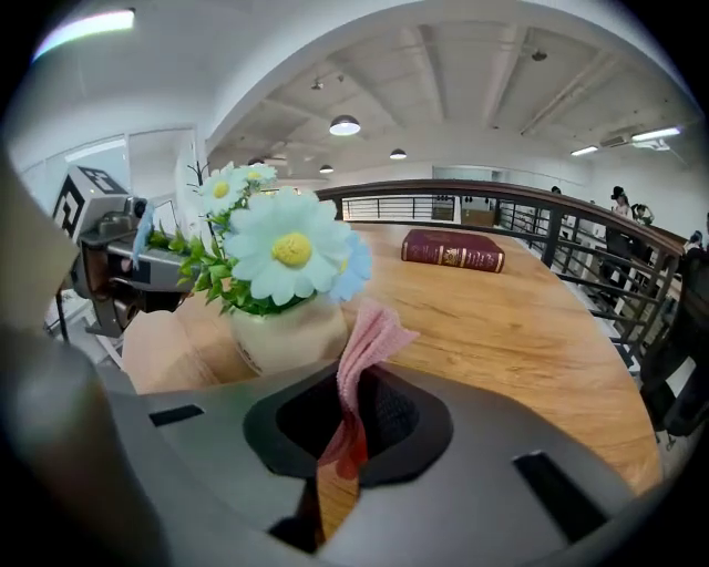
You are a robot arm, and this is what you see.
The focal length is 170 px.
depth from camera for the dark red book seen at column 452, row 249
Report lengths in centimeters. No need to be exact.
32 cm
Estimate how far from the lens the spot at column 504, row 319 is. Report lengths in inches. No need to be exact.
7 in
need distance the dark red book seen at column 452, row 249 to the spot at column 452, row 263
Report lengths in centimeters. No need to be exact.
3 cm
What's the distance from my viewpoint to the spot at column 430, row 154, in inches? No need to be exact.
175 in
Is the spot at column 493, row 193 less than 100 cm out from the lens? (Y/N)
Y
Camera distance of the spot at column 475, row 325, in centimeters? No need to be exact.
18 cm
